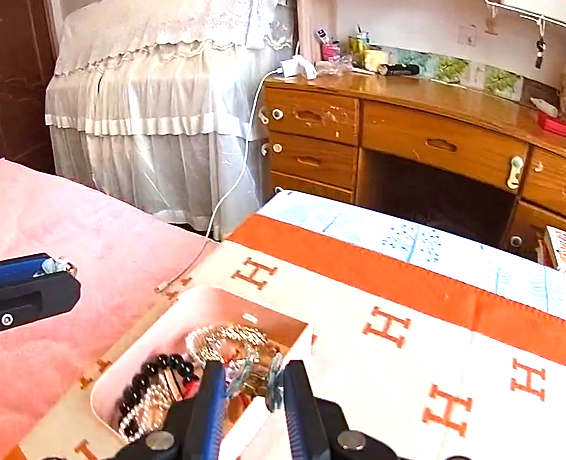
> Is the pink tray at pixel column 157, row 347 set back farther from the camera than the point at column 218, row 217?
no
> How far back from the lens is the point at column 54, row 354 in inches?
~19.3 inches
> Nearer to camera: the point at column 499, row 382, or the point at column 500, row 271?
the point at column 499, row 382
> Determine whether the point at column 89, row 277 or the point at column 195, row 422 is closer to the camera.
the point at column 195, row 422
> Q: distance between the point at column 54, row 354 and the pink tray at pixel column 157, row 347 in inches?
~12.4 inches
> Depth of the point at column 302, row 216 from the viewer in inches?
~21.8 inches
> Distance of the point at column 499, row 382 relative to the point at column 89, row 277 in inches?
~27.7 inches
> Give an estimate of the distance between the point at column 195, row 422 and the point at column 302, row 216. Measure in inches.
~19.0 inches
